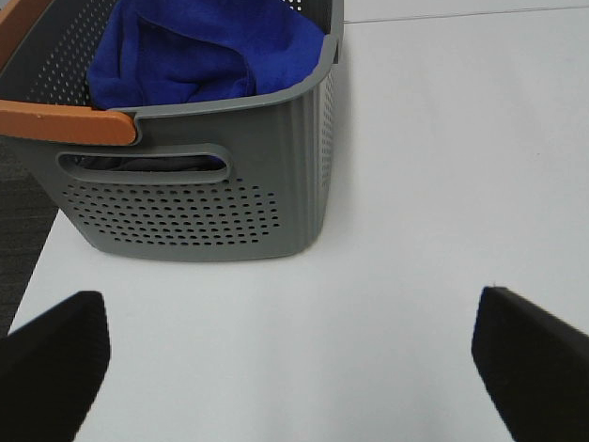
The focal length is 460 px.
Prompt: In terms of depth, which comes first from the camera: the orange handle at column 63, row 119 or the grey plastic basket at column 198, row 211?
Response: The orange handle

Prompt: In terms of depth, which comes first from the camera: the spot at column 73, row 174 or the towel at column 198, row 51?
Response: The spot at column 73, row 174

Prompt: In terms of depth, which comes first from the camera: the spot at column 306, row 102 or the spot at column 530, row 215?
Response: The spot at column 306, row 102

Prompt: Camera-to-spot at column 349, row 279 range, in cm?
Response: Approx. 41 cm

